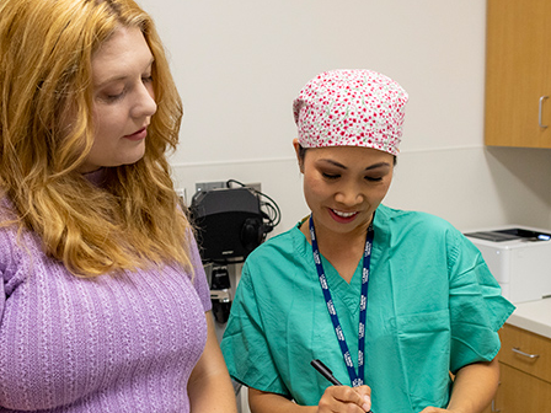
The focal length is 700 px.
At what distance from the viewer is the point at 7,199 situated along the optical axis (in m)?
1.04

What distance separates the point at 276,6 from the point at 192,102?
46 cm

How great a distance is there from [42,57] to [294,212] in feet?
5.35

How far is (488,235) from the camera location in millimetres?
2663

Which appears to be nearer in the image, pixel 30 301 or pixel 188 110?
pixel 30 301

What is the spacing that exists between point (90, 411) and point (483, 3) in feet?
7.97

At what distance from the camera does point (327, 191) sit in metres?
1.25

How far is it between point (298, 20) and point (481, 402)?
161cm

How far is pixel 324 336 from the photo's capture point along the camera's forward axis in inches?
50.9

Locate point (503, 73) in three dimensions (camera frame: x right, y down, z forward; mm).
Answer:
(907, -530, 2816)

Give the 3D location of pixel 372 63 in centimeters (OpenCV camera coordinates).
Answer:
(36, -54, 265)

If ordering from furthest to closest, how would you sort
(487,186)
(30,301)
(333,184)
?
(487,186) > (333,184) > (30,301)

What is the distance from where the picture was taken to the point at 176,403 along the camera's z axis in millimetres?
1136

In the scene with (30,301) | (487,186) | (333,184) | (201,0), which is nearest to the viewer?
(30,301)

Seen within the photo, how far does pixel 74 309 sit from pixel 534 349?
1813 mm

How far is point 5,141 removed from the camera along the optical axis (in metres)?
1.03

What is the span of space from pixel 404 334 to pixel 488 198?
1835 mm

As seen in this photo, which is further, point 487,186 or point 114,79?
point 487,186

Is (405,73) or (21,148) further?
(405,73)

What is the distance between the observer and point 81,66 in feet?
3.31

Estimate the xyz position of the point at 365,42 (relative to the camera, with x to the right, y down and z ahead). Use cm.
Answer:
(34, -61, 263)

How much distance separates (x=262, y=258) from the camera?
1.39 metres

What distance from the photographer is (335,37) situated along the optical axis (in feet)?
8.42
